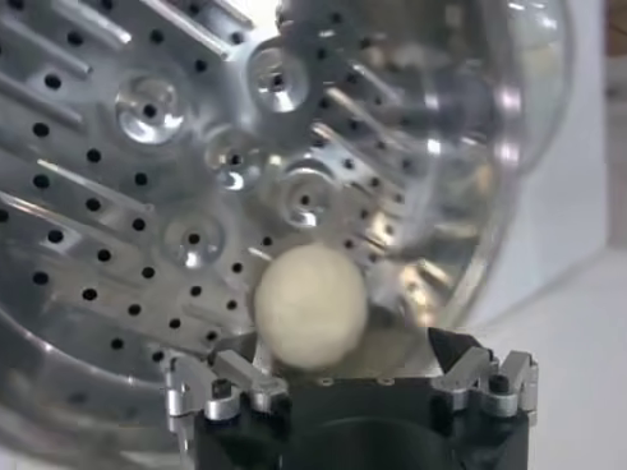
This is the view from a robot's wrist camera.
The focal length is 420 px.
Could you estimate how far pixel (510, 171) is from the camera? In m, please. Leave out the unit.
0.260
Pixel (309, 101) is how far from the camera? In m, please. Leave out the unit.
0.263
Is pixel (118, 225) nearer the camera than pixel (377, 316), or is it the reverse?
pixel (118, 225)
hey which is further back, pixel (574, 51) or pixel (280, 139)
pixel (574, 51)
